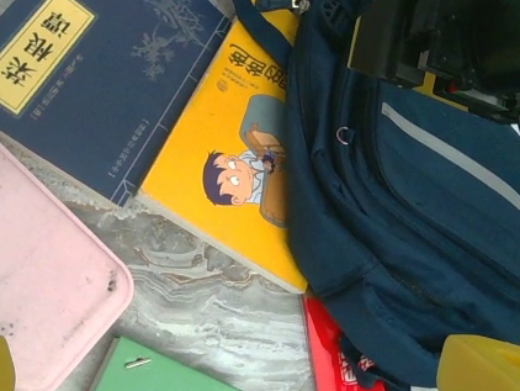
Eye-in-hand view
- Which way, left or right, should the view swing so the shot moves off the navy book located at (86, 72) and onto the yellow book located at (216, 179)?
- right
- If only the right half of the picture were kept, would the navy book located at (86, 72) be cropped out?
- yes
